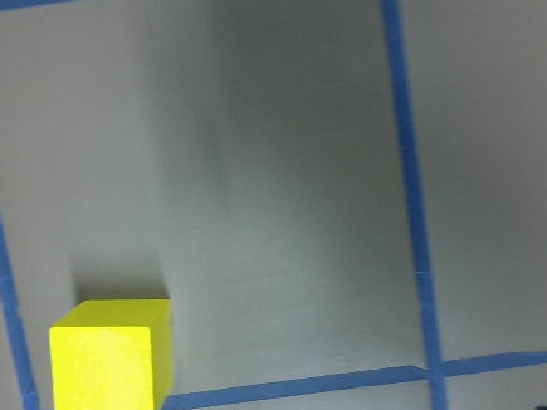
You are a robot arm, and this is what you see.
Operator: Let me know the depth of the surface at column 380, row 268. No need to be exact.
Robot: around 35 centimetres
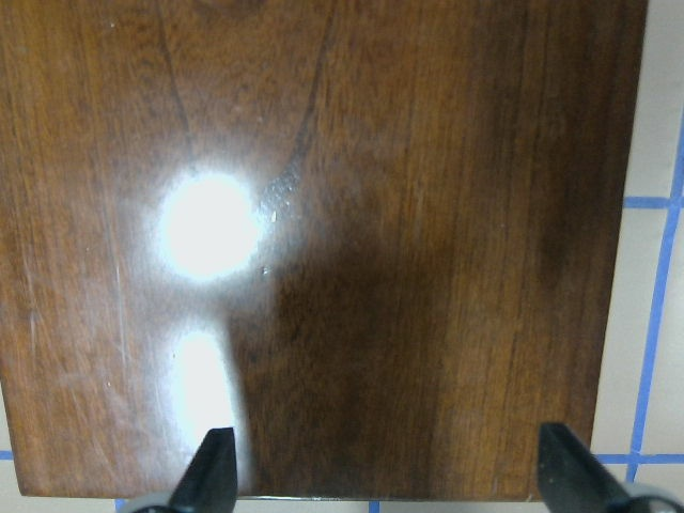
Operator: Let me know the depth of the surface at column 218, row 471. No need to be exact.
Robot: around 12 centimetres
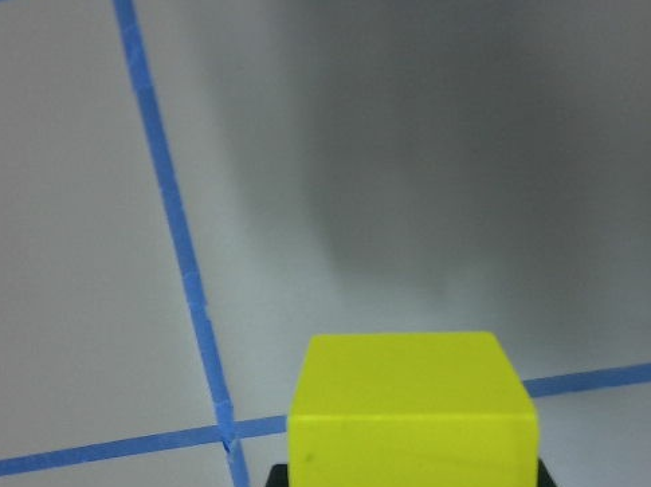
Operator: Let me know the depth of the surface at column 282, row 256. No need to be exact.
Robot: around 31 centimetres
